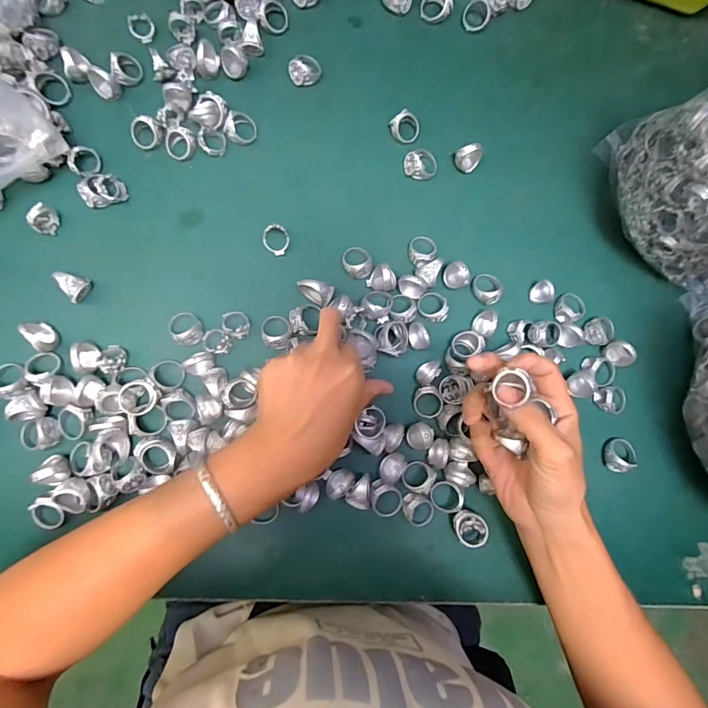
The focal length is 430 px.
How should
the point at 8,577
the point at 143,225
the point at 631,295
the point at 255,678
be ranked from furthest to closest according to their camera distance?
the point at 631,295, the point at 143,225, the point at 8,577, the point at 255,678

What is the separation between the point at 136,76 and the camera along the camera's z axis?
38.2cm

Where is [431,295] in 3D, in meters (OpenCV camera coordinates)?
(0.069, -0.052, 0.383)

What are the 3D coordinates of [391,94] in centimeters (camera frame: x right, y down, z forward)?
(3.6, -24.6, 40.5)

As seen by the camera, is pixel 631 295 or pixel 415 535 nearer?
pixel 415 535

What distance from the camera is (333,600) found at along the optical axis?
0.345 meters

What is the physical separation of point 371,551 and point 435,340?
186mm

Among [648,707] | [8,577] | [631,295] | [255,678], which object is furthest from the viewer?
[631,295]

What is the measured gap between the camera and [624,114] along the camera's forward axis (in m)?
0.430

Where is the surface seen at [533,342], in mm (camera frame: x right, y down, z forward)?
(157, -10, 375)

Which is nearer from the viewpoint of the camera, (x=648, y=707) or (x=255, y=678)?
(x=255, y=678)

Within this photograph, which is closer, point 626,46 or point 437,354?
point 437,354

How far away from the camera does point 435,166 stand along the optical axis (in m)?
0.400

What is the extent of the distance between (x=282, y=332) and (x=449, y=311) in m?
0.150

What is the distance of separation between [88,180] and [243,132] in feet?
0.445

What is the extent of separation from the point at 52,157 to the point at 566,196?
46.0 centimetres

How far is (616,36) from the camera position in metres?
0.440

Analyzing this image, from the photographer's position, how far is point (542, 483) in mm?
274

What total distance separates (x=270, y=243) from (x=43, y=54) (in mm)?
254

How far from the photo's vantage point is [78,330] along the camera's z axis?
354 millimetres

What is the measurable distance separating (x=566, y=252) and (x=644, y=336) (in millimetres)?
109

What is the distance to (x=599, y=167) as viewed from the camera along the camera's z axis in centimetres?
41.6

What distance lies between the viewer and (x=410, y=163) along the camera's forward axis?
391 mm
